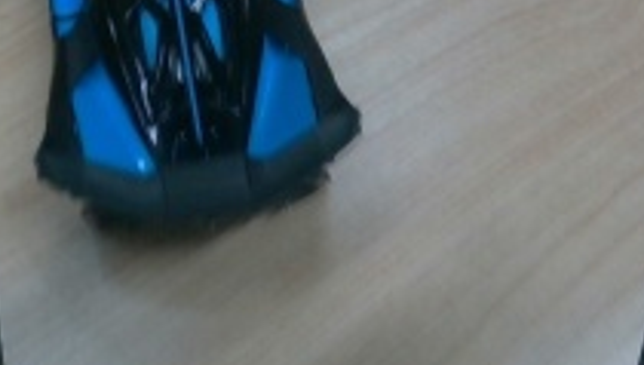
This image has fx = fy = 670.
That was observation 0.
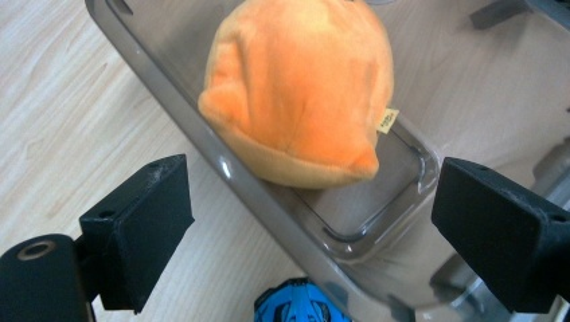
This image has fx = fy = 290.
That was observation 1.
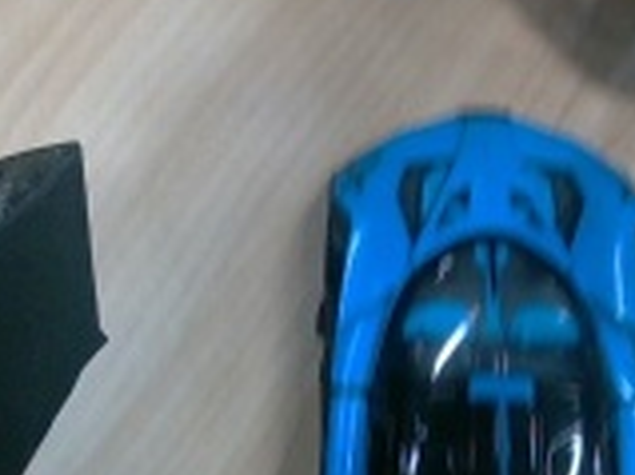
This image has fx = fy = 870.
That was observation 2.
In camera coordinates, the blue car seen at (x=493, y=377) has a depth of 16 cm.
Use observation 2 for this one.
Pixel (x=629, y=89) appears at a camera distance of 20 cm.
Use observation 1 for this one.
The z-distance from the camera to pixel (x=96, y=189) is 25 cm.
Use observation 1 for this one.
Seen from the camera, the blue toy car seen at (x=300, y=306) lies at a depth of 19 cm.
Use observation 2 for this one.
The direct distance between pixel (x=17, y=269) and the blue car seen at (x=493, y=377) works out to 10 cm.
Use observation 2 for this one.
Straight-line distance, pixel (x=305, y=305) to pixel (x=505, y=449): 6 cm.
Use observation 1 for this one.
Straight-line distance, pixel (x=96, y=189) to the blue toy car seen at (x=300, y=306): 20 cm.
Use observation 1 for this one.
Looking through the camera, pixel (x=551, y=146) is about 24 cm away.
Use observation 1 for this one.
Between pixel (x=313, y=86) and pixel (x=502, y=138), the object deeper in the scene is pixel (x=502, y=138).
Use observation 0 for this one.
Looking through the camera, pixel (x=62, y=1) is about 16 cm away.
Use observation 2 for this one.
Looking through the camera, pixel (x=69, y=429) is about 19 cm away.
